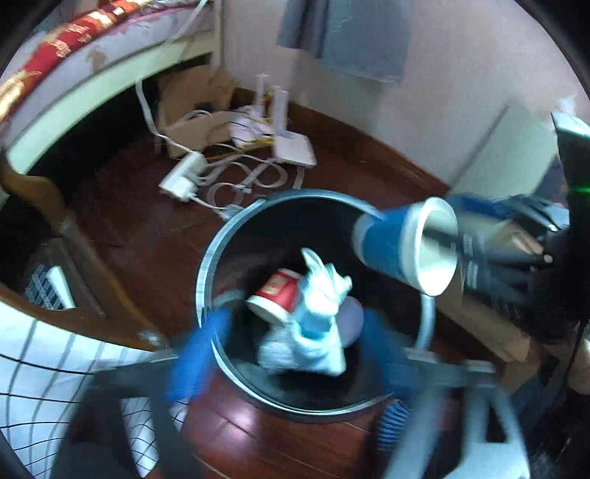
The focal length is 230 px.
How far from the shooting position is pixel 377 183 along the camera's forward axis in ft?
2.017

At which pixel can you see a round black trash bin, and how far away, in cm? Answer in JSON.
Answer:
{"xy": [207, 273], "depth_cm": 19.4}

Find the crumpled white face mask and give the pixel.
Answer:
(313, 317)

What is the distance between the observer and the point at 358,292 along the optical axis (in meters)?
0.332

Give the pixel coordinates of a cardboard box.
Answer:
(195, 114)

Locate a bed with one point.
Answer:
[85, 74]

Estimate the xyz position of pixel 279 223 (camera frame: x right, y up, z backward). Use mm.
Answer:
(-11, 34, -276)

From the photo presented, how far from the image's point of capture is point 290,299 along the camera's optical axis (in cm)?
34.1

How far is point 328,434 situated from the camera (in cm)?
32.7

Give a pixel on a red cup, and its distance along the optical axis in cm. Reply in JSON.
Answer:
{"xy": [275, 291], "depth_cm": 34.3}

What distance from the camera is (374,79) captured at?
0.320m

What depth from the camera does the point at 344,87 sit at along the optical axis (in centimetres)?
52.7

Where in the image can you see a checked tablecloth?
(33, 369)

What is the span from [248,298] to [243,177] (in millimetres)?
356

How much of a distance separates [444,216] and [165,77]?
886 millimetres

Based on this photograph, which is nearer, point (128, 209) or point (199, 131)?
point (128, 209)

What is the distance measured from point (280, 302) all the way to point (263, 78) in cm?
72.2

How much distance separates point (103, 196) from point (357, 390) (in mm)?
797

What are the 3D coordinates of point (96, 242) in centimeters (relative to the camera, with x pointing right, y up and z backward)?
(-52.3, 2.5, -45.1)

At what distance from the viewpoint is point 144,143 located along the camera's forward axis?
2.058 feet

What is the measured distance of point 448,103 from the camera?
0.378m

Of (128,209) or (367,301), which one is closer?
(367,301)

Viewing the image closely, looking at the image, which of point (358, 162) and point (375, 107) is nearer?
point (375, 107)
